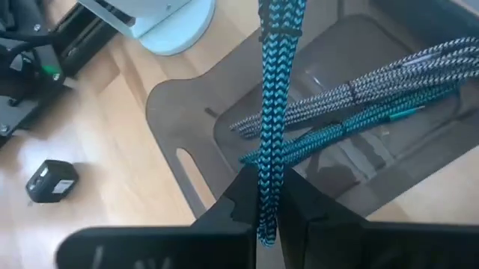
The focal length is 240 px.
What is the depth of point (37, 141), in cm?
33.8
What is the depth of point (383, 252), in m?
0.035
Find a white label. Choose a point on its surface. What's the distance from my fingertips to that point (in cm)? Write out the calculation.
Where the fingertips would meet: at (262, 175), depth ≈ 10.9 cm
White label: at (63, 184), depth ≈ 27.6 cm
Forward = object depth - fingertip depth = 27.6 - 10.9 = 16.7 cm
Right of the fingertips ≈ -21.2 cm
Down from the fingertips ≈ 3.9 cm
Distance = √(forward² + right² + down²) = √(16.7² + (-21.2)² + 3.9²) = 27.3 cm
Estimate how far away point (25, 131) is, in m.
0.354
